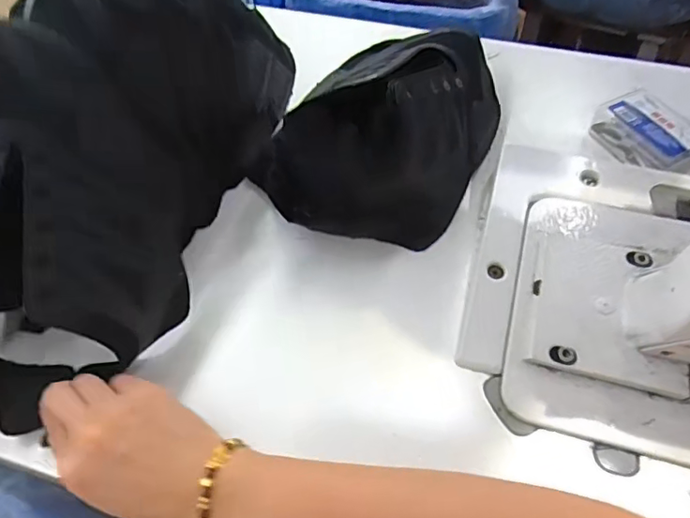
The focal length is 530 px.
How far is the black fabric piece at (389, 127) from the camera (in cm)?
44.6
